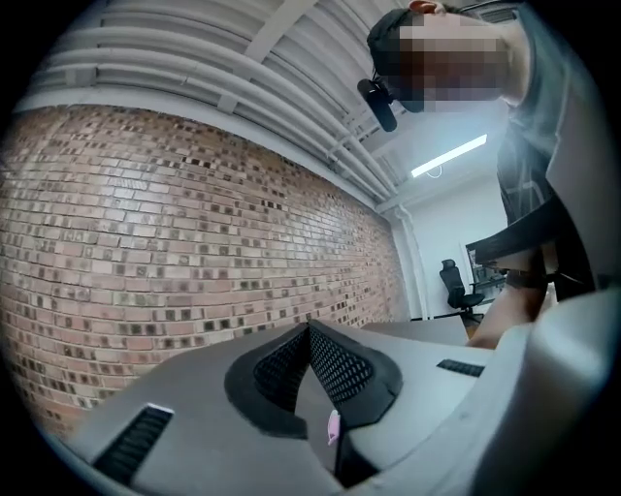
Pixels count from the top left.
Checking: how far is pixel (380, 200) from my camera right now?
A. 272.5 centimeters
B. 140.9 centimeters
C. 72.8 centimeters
A
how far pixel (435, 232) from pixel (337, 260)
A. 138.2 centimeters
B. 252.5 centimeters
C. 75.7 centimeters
B
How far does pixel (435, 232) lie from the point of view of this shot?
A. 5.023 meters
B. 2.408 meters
B
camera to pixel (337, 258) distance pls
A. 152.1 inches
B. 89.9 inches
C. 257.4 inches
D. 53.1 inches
D
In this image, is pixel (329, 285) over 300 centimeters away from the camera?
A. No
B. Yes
A
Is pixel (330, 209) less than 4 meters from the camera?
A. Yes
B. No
A
